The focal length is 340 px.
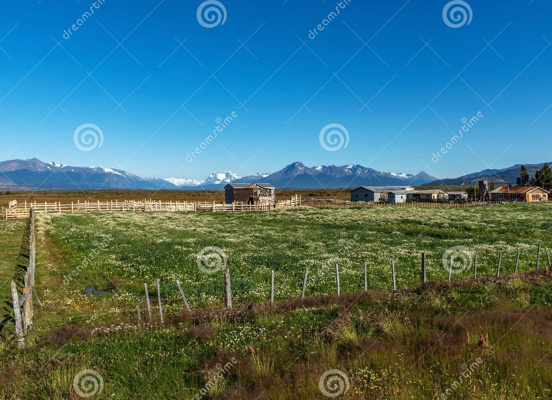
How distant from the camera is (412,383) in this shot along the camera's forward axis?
6.64 metres

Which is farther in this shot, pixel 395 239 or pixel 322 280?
pixel 395 239

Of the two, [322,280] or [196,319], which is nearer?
[196,319]

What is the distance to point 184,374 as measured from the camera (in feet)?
25.1

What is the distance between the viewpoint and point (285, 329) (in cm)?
1004

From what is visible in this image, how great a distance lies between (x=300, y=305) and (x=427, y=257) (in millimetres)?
16104

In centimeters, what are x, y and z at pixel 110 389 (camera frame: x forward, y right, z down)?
(715, -354, 405)

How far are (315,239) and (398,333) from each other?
2759cm

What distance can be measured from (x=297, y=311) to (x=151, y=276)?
42.0 ft

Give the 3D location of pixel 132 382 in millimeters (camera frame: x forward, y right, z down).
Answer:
(7407, -3179, 4060)

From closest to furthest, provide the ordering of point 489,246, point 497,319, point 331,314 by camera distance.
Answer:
point 497,319 → point 331,314 → point 489,246

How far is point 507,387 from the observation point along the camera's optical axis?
640 centimetres

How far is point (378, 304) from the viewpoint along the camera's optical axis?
11897mm

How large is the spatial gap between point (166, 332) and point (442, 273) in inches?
677

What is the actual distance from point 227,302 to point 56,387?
7.25 metres

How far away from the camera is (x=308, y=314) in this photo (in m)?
11.5

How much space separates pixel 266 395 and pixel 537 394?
503cm

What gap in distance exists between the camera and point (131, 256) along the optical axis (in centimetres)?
2608

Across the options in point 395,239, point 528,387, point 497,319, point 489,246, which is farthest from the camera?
point 395,239

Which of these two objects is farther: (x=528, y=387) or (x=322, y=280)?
(x=322, y=280)

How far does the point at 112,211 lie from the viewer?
77.2m

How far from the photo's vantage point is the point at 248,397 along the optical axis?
6.42 m

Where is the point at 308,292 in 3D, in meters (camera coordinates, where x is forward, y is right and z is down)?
(17.64, 1.70, 4.82)
